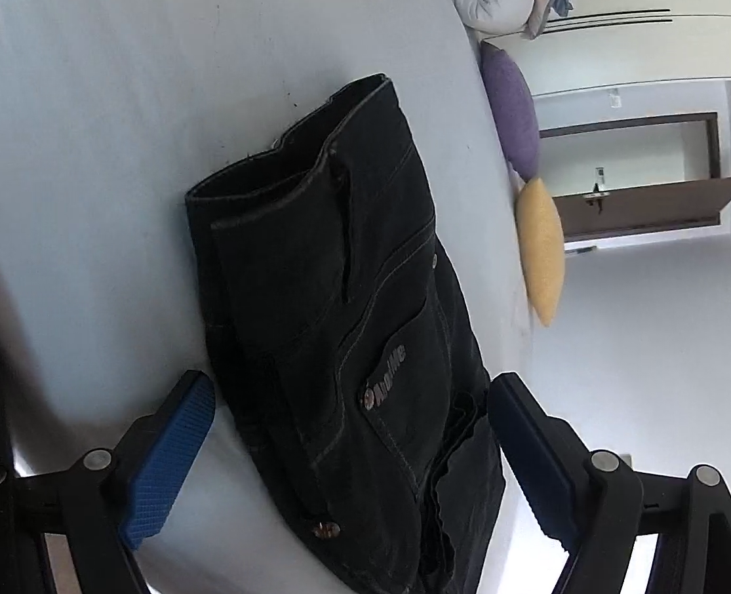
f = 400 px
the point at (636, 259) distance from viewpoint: 3.118 metres.
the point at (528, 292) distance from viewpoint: 1.252 metres.
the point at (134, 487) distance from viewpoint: 0.066 metres.
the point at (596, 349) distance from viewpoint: 2.437 metres.
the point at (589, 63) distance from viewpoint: 2.170 metres.
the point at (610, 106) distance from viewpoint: 2.694 metres.
